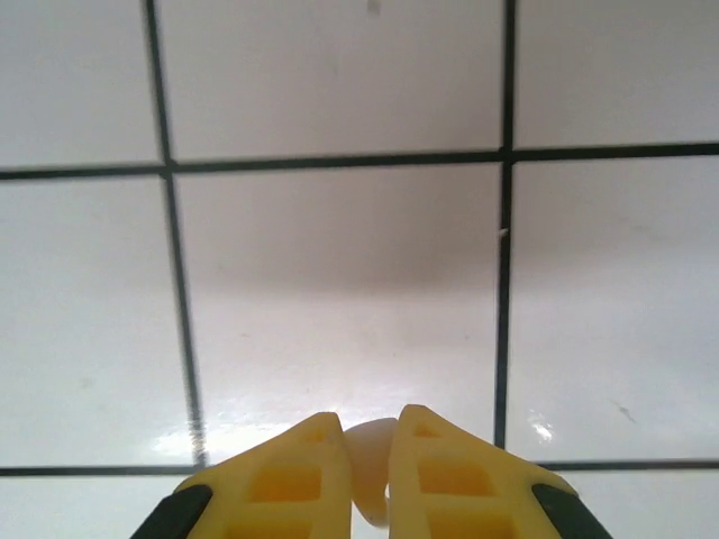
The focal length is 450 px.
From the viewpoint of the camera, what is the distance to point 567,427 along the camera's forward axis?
0.143 meters

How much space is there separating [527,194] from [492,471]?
0.285 feet

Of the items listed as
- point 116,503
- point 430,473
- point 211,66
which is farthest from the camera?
point 116,503

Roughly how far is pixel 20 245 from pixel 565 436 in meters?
0.184

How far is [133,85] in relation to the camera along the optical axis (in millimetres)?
127

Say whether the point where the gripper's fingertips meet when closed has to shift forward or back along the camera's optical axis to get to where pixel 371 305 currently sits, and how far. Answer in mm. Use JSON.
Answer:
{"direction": "forward", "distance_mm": 44}

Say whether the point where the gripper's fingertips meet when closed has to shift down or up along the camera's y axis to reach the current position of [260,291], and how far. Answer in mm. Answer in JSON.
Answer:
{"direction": "up", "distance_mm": 29}

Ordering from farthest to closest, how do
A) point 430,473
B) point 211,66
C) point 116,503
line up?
1. point 116,503
2. point 211,66
3. point 430,473

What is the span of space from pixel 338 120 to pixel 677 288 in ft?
0.372

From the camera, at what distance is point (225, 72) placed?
0.411ft

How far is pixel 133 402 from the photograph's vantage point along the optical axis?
146 mm

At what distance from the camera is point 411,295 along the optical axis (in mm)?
136

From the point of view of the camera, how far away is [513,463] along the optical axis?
68mm

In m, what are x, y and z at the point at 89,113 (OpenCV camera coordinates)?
(-0.079, -0.047, 0.129)

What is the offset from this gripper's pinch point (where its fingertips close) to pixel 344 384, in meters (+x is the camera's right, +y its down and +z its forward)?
(-0.007, 0.001, 0.050)

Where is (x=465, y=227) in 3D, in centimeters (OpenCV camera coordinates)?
(3.2, -1.4, 13.2)

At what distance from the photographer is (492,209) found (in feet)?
0.428

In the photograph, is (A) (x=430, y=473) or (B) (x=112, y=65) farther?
(B) (x=112, y=65)

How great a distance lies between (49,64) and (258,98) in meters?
0.061

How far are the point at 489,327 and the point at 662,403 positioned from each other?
6.2 cm

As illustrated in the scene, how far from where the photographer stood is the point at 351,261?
13.5cm

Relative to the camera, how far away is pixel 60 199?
0.134 m

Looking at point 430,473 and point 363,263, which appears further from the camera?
point 363,263

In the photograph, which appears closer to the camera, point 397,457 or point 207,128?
point 397,457

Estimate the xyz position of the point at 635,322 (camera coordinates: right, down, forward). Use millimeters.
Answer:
(85, 15, 135)

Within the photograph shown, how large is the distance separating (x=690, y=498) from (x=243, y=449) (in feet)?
0.491

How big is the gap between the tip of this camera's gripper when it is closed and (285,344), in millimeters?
55
